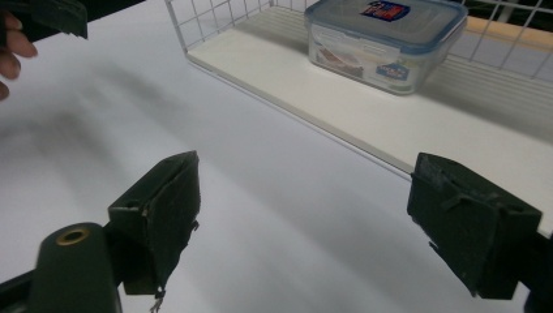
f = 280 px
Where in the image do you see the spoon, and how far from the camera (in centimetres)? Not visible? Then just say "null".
null
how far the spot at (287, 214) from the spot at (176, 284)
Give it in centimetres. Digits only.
8.3
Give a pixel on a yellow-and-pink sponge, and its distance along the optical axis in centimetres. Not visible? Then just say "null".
null
